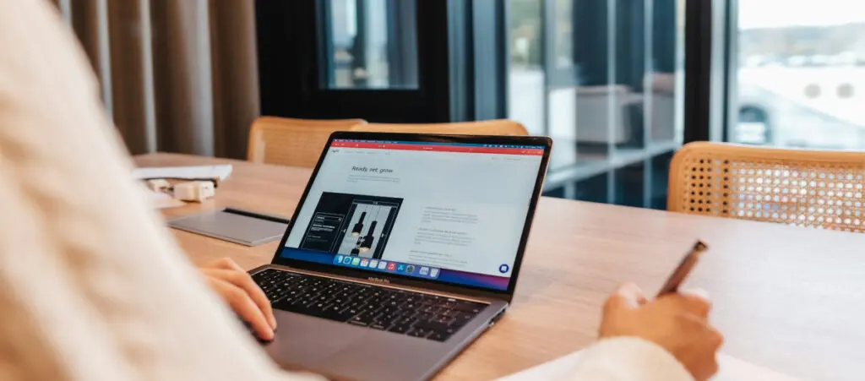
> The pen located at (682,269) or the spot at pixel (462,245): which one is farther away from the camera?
When the pen located at (682,269) and the spot at pixel (462,245) are compared by camera distance, the farther is the spot at pixel (462,245).
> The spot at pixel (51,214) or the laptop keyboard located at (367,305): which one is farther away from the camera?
When the spot at pixel (51,214) and the laptop keyboard located at (367,305) are compared by camera distance, the farther is the laptop keyboard located at (367,305).
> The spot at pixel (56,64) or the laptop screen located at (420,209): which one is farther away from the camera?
When the spot at pixel (56,64) and the laptop screen located at (420,209) are compared by camera distance, the farther is the laptop screen located at (420,209).
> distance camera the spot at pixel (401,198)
The depth at the spot at pixel (401,198) is 1.47 meters.
